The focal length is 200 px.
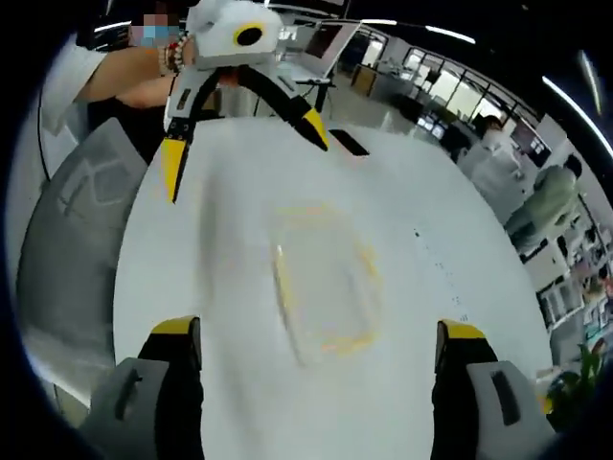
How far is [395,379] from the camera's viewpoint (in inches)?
8.77

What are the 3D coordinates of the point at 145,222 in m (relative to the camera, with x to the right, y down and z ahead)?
(-0.307, -0.020, 0.275)

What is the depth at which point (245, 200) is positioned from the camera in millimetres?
352

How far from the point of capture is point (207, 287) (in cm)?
24.9

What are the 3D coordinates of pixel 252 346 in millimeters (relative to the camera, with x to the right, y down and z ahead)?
(-78, 143, 220)

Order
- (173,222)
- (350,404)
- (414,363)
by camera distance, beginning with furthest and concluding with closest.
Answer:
(173,222) → (414,363) → (350,404)

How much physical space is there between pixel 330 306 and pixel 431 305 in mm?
196

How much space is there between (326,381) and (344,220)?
275 millimetres

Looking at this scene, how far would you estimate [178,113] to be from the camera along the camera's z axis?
118 millimetres

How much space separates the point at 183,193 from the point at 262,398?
37.1cm

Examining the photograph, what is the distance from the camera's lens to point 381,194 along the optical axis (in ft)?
1.503

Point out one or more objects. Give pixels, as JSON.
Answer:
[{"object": "grey chair", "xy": [72, 230]}]

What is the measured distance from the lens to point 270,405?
17.7cm

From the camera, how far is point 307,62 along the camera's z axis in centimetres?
57.6

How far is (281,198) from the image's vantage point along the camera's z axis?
373 millimetres

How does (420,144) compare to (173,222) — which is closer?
(173,222)

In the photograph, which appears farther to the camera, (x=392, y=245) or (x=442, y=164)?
(x=442, y=164)

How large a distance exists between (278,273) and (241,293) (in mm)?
61
